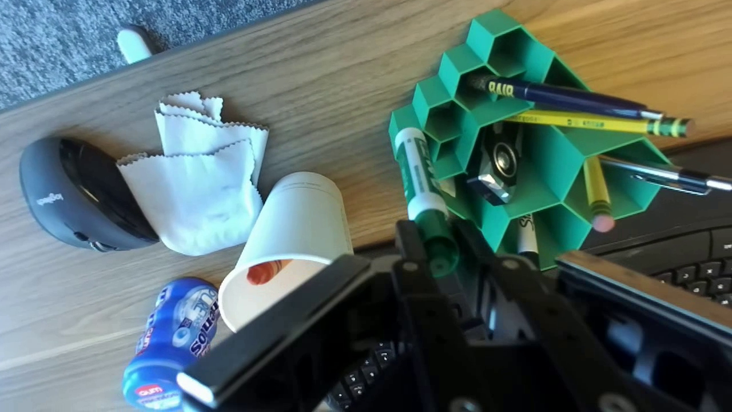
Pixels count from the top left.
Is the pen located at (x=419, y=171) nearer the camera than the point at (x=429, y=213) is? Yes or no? No.
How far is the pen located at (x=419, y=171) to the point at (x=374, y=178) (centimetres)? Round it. Around 12 cm.
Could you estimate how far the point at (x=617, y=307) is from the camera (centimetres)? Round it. I'd say 11 cm.
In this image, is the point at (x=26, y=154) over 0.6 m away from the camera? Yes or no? No.
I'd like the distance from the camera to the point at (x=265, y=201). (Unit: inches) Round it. Around 13 in.
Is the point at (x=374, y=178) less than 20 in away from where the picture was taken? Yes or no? Yes.
